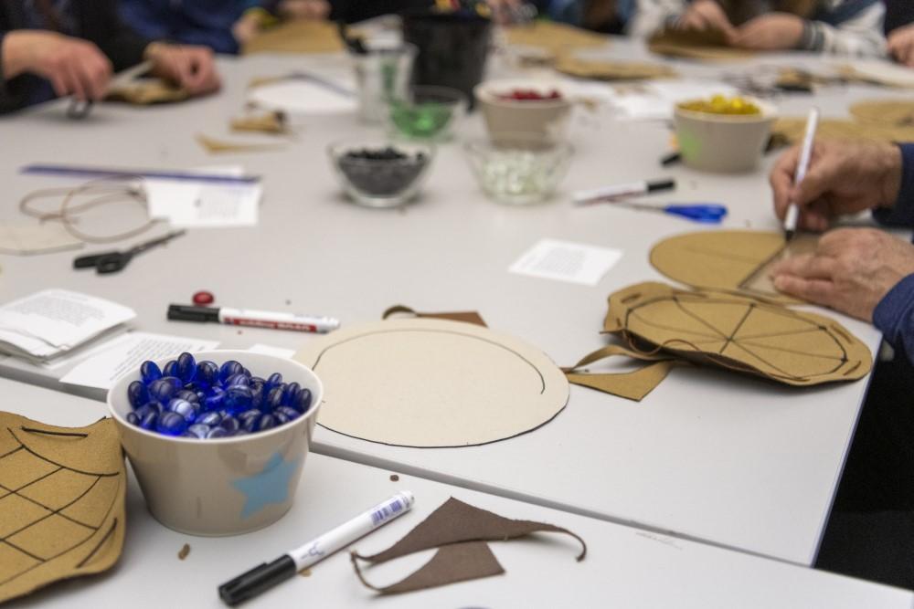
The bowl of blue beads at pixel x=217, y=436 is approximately 11.4 cm in width.
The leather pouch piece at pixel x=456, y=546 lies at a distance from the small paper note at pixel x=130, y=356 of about 32.2 cm.
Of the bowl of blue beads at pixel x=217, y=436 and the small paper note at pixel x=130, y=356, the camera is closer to the bowl of blue beads.
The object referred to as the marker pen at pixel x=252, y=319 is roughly 13.3 cm long.
